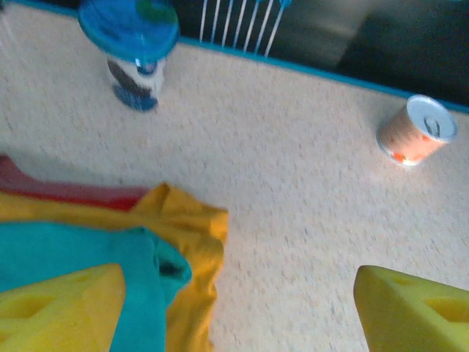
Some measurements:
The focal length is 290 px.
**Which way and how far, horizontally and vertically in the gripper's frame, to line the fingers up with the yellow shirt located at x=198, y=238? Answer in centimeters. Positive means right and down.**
(-3.1, 7.0)

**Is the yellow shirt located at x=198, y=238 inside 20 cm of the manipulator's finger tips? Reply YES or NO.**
YES

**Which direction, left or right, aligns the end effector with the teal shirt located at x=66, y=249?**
left

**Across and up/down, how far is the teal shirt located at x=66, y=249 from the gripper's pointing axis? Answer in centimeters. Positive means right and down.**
(-10.5, 4.6)

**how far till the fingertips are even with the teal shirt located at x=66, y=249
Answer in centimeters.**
6.4

